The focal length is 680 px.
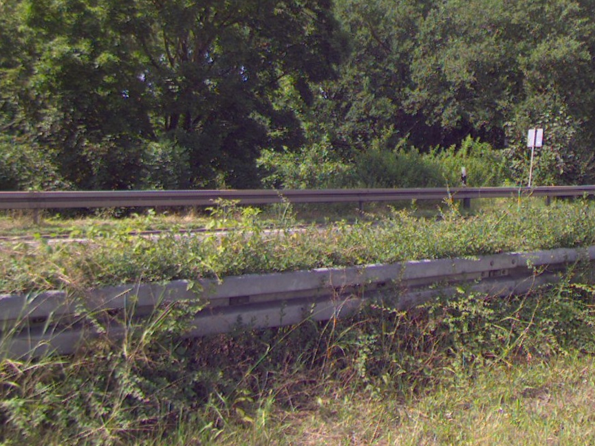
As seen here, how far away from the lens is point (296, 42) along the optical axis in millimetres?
17882

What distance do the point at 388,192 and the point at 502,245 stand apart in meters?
13.6

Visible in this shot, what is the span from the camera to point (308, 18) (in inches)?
702

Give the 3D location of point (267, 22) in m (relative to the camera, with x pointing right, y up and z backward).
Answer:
(-0.74, 4.78, -16.52)

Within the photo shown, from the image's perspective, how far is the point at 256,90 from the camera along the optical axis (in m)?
19.7

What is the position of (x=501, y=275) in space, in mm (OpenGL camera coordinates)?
(1453, -358, -4782)

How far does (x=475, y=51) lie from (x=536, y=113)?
3.66 m

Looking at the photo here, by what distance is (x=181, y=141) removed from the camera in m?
16.9

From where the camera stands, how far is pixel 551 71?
27179mm

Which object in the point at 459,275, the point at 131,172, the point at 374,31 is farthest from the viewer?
the point at 374,31

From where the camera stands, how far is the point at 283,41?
1813 centimetres

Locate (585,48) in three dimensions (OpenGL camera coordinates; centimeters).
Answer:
(1168, 680, -2643)

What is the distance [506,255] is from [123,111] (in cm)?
1373

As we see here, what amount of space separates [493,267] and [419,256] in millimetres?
660

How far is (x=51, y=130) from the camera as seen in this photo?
1576 centimetres

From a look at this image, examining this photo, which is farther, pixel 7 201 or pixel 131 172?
pixel 131 172

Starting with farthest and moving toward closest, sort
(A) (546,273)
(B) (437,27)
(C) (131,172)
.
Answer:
(B) (437,27) → (C) (131,172) → (A) (546,273)

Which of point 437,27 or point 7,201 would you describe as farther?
point 437,27

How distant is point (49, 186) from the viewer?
15727 millimetres

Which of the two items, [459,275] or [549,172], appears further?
[549,172]

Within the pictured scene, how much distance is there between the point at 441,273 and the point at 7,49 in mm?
30879

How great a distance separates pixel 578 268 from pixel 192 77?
43.5 ft

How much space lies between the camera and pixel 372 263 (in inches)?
165
